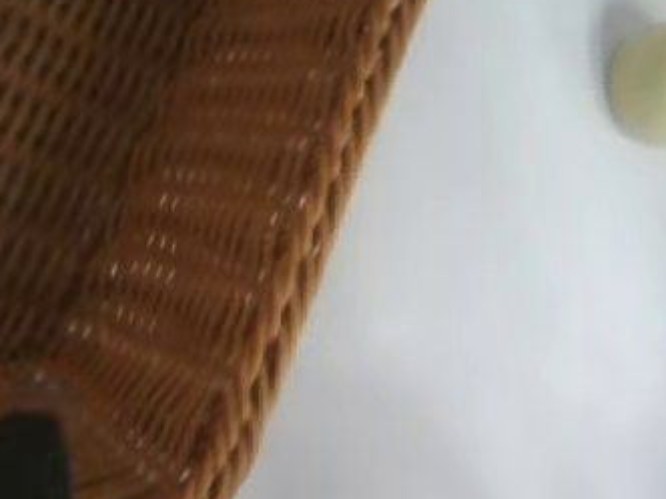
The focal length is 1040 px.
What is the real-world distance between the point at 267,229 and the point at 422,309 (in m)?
0.148

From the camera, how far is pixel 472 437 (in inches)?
17.11

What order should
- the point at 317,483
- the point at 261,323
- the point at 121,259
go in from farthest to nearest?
the point at 317,483 > the point at 121,259 > the point at 261,323

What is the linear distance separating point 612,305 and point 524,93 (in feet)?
0.367

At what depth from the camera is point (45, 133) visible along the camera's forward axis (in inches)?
12.46

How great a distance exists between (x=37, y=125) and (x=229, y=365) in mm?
99

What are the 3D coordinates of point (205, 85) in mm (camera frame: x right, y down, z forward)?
(-39, -50, 326)

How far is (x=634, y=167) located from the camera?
18.91 inches

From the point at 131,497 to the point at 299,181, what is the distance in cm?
9.1

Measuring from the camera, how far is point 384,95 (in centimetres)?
28.4

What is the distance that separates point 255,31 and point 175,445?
12.9 centimetres

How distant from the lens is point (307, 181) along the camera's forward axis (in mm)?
279

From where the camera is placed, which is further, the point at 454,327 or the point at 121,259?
the point at 454,327

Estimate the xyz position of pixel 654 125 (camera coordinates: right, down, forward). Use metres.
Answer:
(0.147, -0.057, 0.462)

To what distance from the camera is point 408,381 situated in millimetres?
415

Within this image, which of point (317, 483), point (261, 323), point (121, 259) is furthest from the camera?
point (317, 483)

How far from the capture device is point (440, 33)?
417 millimetres

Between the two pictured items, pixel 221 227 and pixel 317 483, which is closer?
pixel 221 227

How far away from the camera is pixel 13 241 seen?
0.312 m

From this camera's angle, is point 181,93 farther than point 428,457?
No

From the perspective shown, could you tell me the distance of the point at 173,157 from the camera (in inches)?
12.68

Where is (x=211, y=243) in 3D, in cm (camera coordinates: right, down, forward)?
(-3.4, -0.2, 29.7)

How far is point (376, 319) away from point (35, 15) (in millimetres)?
167
